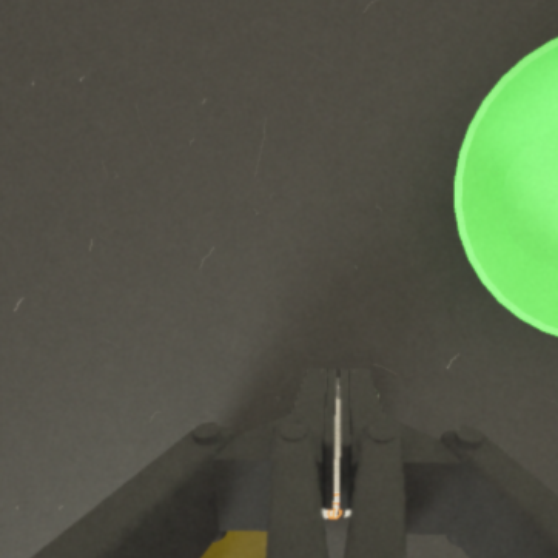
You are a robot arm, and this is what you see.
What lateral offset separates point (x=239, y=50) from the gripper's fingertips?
That's 5.3 centimetres left.
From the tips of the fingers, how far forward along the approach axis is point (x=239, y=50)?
Roughly 14.4 centimetres.
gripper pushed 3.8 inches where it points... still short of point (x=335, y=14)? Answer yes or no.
yes
